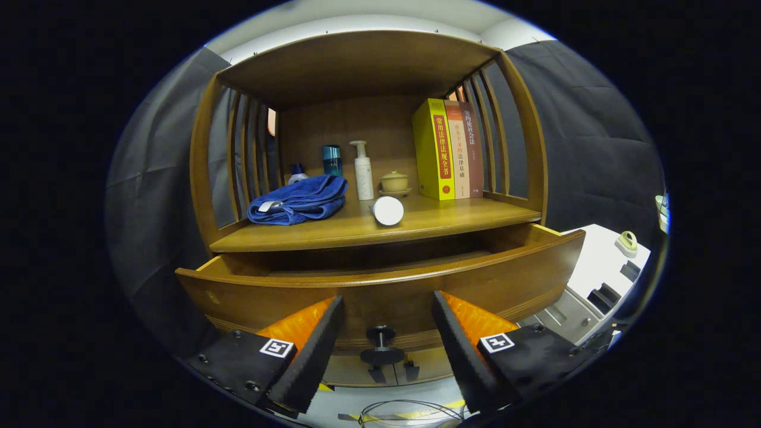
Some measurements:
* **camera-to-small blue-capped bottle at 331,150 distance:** 471 mm
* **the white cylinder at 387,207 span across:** 38 mm
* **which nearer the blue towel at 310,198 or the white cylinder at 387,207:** the white cylinder
